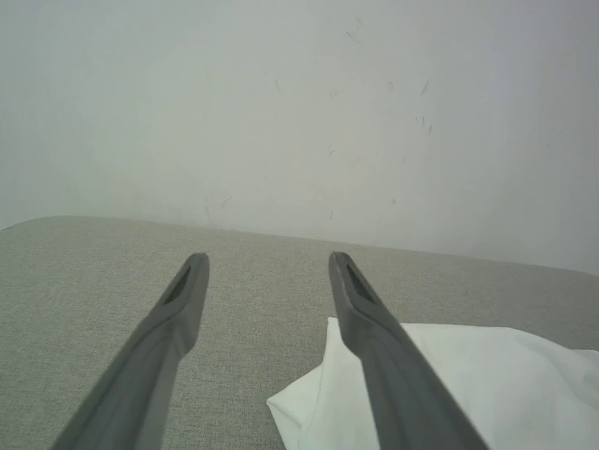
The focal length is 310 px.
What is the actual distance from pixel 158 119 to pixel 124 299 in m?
0.37

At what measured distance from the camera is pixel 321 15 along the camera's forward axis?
49.3 centimetres

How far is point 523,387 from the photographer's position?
0.26 metres

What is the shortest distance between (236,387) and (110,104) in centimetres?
53.2

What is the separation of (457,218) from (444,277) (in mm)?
296

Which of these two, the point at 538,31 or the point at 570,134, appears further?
the point at 570,134

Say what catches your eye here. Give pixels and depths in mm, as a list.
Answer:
- garment [506, 382]: 259 mm

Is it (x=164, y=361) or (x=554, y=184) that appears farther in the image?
(x=554, y=184)

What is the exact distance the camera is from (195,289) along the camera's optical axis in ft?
0.27

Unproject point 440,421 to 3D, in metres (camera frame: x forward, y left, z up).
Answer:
(0.054, -0.024, -0.034)

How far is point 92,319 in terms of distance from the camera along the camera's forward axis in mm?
269

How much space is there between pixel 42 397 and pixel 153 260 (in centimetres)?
18.2

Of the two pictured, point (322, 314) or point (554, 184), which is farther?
point (554, 184)

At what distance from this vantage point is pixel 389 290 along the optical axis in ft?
1.25

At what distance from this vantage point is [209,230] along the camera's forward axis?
47.7 cm

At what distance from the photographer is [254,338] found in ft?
0.90

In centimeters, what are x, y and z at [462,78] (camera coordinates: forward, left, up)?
(55.5, -29.1, 26.3)

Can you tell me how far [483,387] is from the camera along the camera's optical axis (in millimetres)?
254
